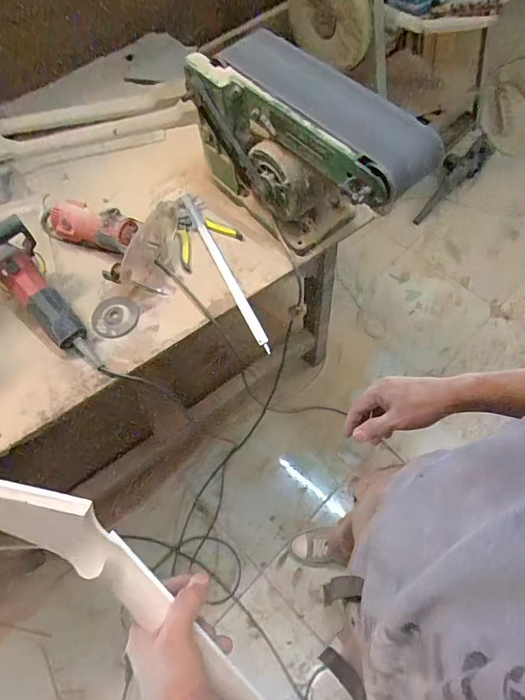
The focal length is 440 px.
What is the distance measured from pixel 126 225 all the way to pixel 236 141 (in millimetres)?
256

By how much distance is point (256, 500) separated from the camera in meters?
1.381

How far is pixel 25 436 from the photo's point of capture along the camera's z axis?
2.399 feet

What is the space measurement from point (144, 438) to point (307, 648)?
0.717 meters

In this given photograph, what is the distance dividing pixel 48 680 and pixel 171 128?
1.443 m

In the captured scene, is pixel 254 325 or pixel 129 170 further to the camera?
pixel 129 170

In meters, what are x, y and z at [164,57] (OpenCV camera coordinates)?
(-0.249, -0.746, 1.124)

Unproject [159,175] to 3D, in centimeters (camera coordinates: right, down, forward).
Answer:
(-22.9, -38.9, 98.2)

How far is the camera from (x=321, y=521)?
1.305 m

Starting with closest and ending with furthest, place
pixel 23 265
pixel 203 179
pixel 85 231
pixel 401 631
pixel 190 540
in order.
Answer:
pixel 401 631 → pixel 23 265 → pixel 85 231 → pixel 203 179 → pixel 190 540

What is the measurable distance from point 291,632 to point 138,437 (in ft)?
2.223

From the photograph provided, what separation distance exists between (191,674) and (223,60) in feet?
2.645

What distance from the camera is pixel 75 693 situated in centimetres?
116.6

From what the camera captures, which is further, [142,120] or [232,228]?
[142,120]

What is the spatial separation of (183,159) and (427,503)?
0.861m

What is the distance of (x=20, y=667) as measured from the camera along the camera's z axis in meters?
1.187

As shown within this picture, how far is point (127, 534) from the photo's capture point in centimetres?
126.1

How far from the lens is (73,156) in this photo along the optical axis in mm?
1024

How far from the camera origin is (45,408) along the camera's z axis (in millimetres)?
748

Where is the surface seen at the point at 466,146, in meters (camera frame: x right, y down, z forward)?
(0.802, -0.800, 1.730)

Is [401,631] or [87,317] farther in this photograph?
[87,317]

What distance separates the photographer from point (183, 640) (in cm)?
35.7

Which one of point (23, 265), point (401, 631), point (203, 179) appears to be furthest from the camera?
point (203, 179)
